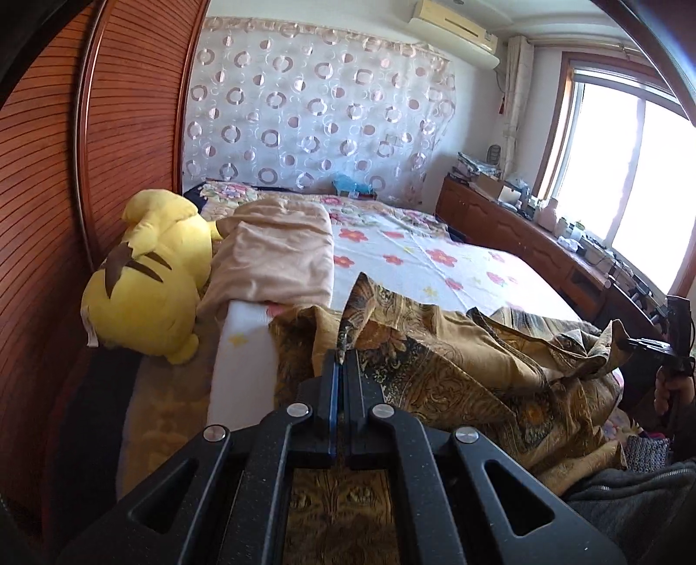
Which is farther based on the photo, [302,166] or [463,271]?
[302,166]

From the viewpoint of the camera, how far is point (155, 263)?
39.6cm

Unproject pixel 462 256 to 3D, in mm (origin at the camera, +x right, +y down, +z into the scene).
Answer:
(241, -72, 495)

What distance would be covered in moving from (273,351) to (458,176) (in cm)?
228.1

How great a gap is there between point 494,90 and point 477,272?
7.924ft

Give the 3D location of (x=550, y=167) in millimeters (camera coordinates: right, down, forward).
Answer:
(1572, -946, 1394)

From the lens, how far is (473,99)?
167.3 cm

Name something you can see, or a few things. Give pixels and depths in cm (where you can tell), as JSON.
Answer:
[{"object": "beige folded cloth", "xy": [279, 256], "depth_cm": 31.7}, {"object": "ribbed wooden wardrobe", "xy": [39, 183]}, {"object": "brown patterned garment", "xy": [456, 360]}]

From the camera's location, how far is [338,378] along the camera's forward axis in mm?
104

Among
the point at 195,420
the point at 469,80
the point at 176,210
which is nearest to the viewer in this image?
the point at 195,420

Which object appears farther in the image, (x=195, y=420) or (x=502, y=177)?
(x=502, y=177)

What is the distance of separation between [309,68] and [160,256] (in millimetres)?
1820

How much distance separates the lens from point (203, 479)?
0.159 ft

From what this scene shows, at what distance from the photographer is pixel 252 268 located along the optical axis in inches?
11.25

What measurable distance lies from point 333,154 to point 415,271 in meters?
1.787

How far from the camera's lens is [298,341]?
22.4 cm

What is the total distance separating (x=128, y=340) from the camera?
0.327 meters

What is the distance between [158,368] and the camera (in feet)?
1.317
